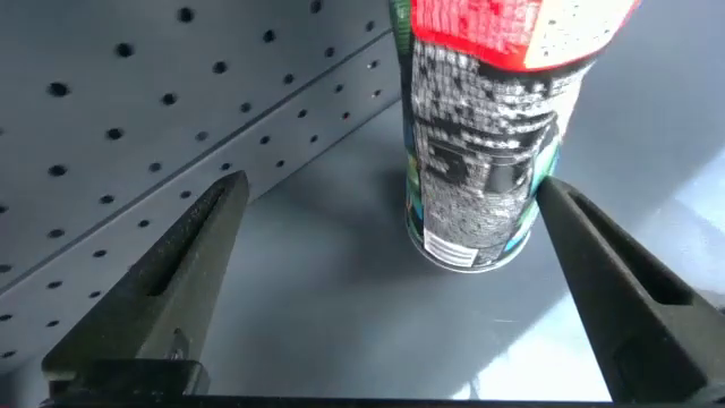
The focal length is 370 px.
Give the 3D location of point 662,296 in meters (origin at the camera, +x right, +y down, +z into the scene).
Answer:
(0.065, 0.020, 0.080)

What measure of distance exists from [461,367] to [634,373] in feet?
0.325

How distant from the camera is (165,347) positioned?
0.076 m

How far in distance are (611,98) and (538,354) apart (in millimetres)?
158

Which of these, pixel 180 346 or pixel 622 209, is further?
pixel 622 209

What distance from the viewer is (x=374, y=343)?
0.179 meters

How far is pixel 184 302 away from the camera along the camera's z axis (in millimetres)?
83

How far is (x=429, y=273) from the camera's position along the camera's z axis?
191mm

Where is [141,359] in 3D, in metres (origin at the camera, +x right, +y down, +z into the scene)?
(-0.040, 0.027, 0.066)

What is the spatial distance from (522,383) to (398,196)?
11.0 centimetres

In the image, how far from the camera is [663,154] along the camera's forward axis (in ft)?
0.657

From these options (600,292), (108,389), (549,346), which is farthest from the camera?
(549,346)

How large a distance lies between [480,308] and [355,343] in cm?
6.4

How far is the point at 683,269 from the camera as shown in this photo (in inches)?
6.82

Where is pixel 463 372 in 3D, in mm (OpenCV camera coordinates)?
(46, 76, 168)

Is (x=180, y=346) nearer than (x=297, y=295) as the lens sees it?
Yes

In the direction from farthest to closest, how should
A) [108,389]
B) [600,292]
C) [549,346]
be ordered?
[549,346], [600,292], [108,389]

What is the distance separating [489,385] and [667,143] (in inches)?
6.49

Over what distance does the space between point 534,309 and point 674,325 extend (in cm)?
11.0

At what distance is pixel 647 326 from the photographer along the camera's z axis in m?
0.075

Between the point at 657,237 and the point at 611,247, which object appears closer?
the point at 611,247

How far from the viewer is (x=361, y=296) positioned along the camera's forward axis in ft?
0.624

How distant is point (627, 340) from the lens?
8.1 centimetres
